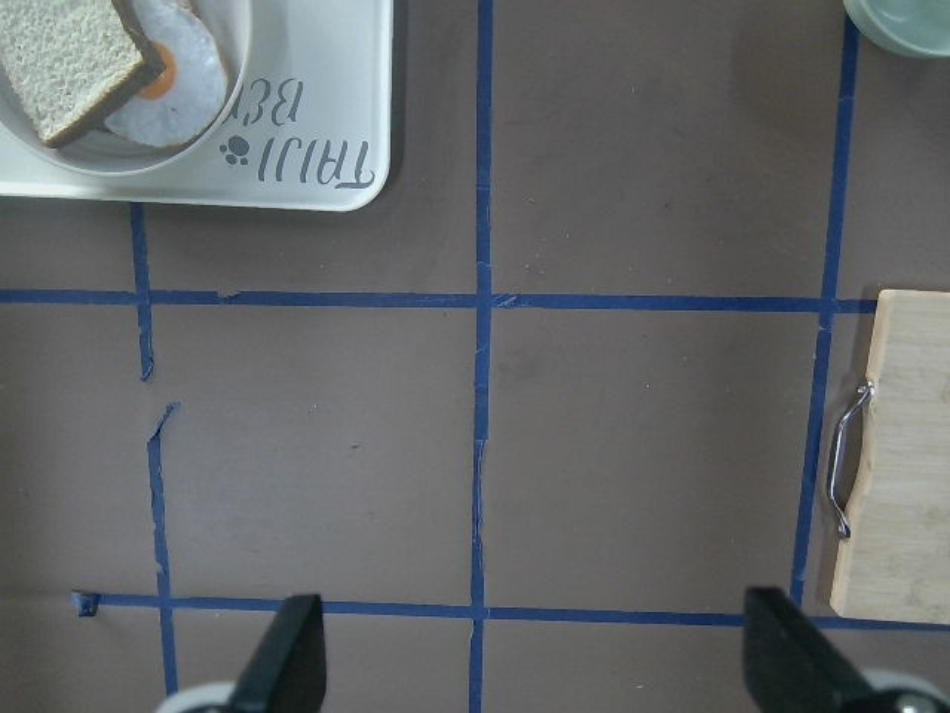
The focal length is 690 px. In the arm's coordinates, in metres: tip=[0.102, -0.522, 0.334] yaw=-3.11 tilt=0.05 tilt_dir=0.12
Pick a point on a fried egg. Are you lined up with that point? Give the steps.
Fried egg: pixel (175, 107)
Where the gripper would land: (517, 382)
Offset right in the picture ≈ -0.225 m
Offset up in the picture ≈ 0.191 m
Picture right, in the arm's axes = (cos(yaw), sin(yaw)) = (cos(-3.11), sin(-3.11)) = (-1.000, -0.032)
Picture up, in the arm's axes = (-sin(yaw), cos(yaw)) = (0.032, -1.000)
Move = offset right × picture right + offset up × picture up = -0.225 × (-1.000, -0.032) + 0.191 × (0.032, -1.000) = (0.231, -0.184) m
New position = tip + move = (0.102, -0.522) + (0.231, -0.184) = (0.333, -0.706) m
Length of the move = √(0.231² + (-0.184)²) = 0.295 m
Lined up (within 0.02 m)? 0.295 ≥ 0.02, so no
